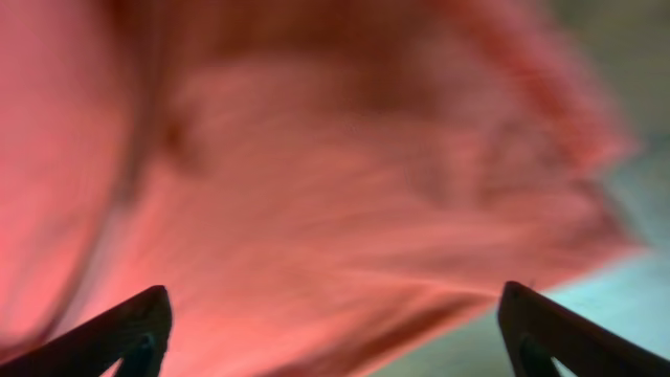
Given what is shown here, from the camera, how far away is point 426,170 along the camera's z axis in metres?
0.124

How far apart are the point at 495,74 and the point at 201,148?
10.8 centimetres

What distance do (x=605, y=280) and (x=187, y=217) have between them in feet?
0.575

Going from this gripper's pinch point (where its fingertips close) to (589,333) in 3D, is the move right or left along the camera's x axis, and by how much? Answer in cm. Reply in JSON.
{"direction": "right", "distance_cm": 5.2}

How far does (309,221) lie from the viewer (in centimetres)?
14.2

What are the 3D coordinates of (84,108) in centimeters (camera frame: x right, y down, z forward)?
(-9.7, -3.1, 13.2)

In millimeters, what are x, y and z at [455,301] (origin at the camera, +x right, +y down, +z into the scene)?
(55, 51, 150)

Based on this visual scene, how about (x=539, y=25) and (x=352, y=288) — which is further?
(x=352, y=288)

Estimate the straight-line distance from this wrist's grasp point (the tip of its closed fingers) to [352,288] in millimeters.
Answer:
62

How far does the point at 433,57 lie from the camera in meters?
0.106

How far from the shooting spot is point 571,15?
96 mm

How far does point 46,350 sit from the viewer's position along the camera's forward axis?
61 millimetres

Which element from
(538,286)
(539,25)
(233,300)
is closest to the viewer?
(539,25)

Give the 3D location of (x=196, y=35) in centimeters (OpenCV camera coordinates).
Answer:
(-4.5, -5.1, 11.3)

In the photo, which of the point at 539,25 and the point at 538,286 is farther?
the point at 538,286

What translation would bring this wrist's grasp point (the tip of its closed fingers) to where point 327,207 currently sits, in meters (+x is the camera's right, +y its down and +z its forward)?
(-0.002, -0.026, 0.043)

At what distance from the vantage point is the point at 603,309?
141 millimetres

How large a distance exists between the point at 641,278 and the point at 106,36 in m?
0.219

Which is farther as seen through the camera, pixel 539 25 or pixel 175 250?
pixel 175 250

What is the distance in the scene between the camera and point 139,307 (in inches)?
3.22

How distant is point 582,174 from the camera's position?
0.117 metres

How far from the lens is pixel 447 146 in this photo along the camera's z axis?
0.119m

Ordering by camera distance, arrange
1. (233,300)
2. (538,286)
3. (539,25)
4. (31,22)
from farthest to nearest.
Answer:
(233,300), (538,286), (31,22), (539,25)

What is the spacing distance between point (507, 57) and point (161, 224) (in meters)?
0.151

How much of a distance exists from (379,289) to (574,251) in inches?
3.11

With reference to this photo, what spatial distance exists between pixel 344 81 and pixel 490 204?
0.231 feet

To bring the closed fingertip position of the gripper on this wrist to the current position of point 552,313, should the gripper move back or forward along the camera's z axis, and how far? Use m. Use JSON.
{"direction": "back", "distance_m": 0.020}
